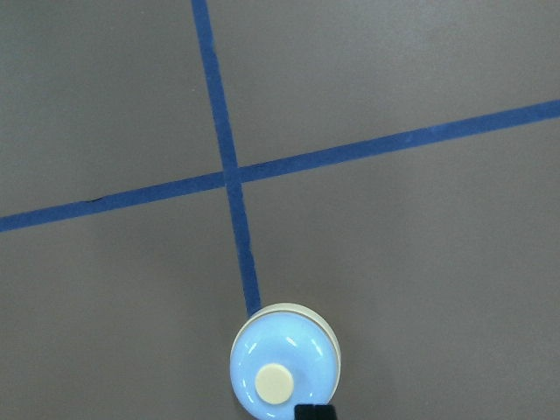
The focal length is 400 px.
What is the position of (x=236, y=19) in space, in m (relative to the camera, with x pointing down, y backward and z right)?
(-0.119, -0.254, -0.027)

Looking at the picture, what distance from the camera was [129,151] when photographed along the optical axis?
0.263 meters

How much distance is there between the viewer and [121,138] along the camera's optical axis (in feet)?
0.867

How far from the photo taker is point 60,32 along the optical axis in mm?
271

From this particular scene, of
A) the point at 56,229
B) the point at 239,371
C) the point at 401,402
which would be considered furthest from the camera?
the point at 56,229

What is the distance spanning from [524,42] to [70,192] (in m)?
0.297

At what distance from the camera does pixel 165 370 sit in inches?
10.18

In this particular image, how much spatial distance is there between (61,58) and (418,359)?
0.299 meters

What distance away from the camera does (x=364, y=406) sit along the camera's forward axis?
0.240 meters

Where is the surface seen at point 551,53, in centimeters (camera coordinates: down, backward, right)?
(-8.9, -23.1, 15.6)

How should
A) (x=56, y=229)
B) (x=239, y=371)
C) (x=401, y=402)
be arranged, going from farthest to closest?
1. (x=56, y=229)
2. (x=401, y=402)
3. (x=239, y=371)

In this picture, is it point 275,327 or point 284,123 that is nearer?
point 275,327

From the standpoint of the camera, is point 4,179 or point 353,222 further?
point 4,179

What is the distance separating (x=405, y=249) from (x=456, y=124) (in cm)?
7.9

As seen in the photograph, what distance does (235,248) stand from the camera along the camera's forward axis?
0.834 ft

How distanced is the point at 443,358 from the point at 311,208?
11.6cm

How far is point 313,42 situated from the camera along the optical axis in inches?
9.75

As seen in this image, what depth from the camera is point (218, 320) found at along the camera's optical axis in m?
0.254

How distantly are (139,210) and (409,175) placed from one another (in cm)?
17.1

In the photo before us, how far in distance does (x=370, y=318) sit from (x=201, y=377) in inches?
4.41

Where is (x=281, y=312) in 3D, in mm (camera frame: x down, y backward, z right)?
(58, -225, 1)

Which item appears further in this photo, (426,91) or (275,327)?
(426,91)

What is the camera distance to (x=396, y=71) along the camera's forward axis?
0.791 ft
